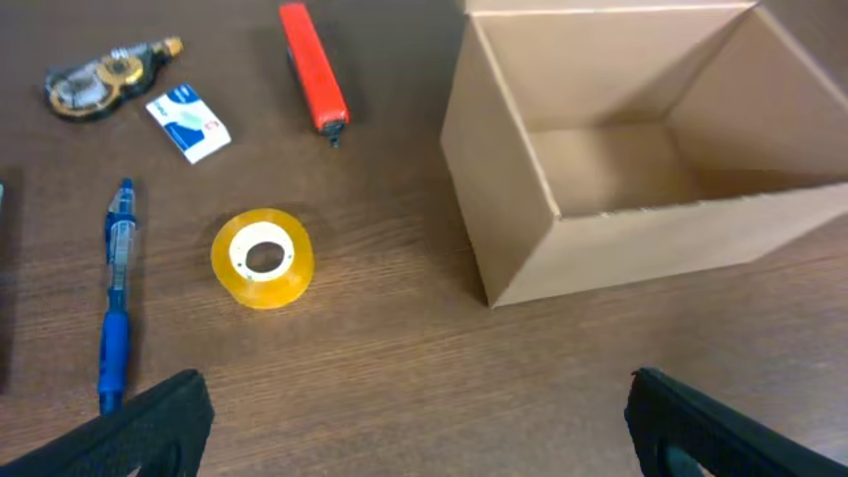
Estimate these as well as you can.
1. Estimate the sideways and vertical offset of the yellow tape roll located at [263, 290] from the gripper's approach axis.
0.087 metres to the left and 0.054 metres down
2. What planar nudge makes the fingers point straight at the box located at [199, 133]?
0.144 metres to the left and 0.013 metres up
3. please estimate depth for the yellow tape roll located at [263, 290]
0.231 metres
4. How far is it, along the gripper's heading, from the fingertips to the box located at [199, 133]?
0.205 metres
